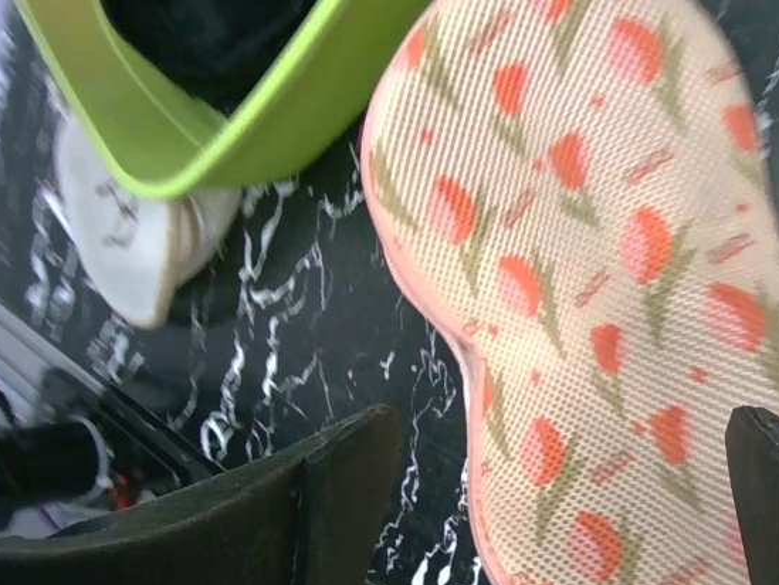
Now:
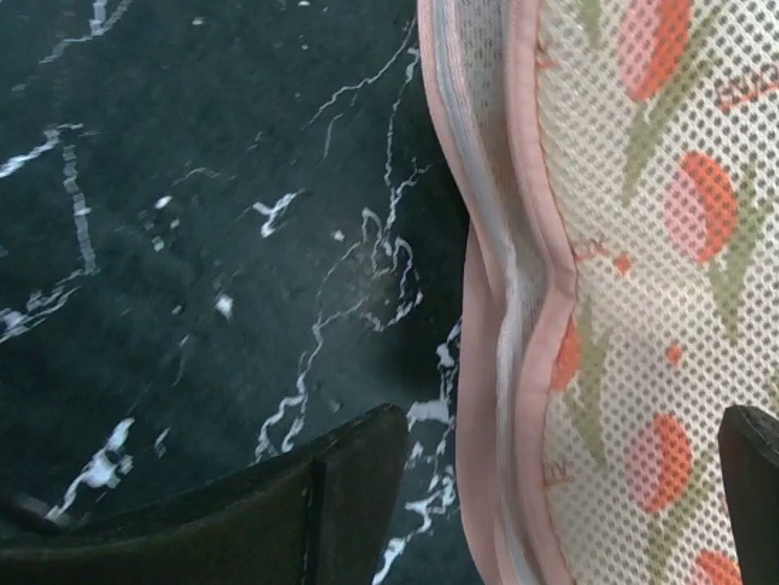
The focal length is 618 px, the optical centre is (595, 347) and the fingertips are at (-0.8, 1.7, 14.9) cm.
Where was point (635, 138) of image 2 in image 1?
[464, 262]
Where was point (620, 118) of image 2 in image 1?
[451, 256]
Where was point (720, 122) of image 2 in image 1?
[510, 236]
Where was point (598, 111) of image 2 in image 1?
[436, 257]
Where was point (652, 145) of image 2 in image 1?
[477, 262]
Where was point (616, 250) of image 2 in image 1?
[485, 324]
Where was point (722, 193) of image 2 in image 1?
[526, 271]
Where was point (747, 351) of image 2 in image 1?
[572, 362]
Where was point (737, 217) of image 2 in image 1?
[539, 282]
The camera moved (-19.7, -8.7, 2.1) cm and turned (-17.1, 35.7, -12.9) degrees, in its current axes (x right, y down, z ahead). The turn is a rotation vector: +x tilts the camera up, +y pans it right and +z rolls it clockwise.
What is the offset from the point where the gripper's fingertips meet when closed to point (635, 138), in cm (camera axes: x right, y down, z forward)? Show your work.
Same point in image 1: (464, 262)
Lens distortion: small
With the camera's turn undone = (464, 262) rotated by (17.1, -35.7, 12.9) degrees = (-72, -148)
Shift in x = -72 - 635 = -707 px
Pixels from centre = -72 - 595 = -667 px
Depth = (focal length × move right - pixels from centre × move ahead) / shift = (618 × (-19.7) - (-667) × 2.1) / (-707) = (-12174.6 - (-1400.7)) / (-707) = -10773.9 / (-707) = 15.2 cm
Right of the camera = (x - centre x) × depth / focal length = (635 - 595) × 15.2 / 618 = 1.0 cm
Down from the camera = (y - centre y) × depth / focal length = (138 - 347) × 15.2 / 618 = -5.1 cm
Offset = (right, down, depth) - fingertips = (1.0, -5.1, 15.2) - (-0.8, 1.7, 14.9) = (1.8, -6.8, 0.3) cm
Is that point where the fingertips would close? no
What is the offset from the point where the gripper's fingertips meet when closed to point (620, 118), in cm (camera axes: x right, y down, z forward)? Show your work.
Same point in image 1: (451, 256)
Lens distortion: small
With the camera's turn undone = (451, 256) rotated by (17.1, -35.7, 12.9) degrees = (-102, -172)
Shift in x = -102 - 620 = -722 px
Pixels from centre = -102 - 595 = -697 px
Depth = (focal length × move right - pixels from centre × move ahead) / shift = (618 × (-19.7) - (-697) × 2.1) / (-722) = (-12174.6 - (-1463.7)) / (-722) = -10710.9 / (-722) = 14.8 cm
Right of the camera = (x - centre x) × depth / focal length = (620 - 595) × 14.8 / 618 = 0.6 cm
Down from the camera = (y - centre y) × depth / focal length = (118 - 347) × 14.8 / 618 = -5.5 cm
Offset = (right, down, depth) - fingertips = (0.6, -5.5, 14.8) - (-0.8, 1.7, 14.9) = (1.4, -7.2, -0.1) cm
Is that point where the fingertips would close? no
